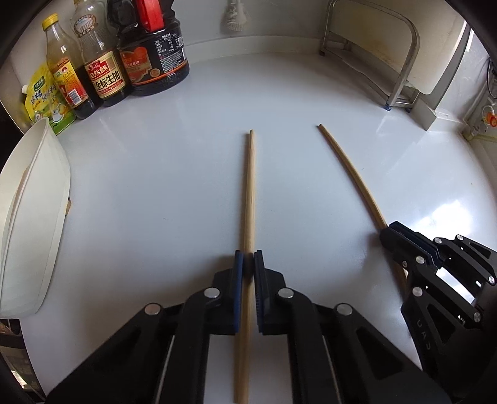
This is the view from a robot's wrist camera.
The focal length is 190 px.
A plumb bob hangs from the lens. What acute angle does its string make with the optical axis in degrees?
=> 26
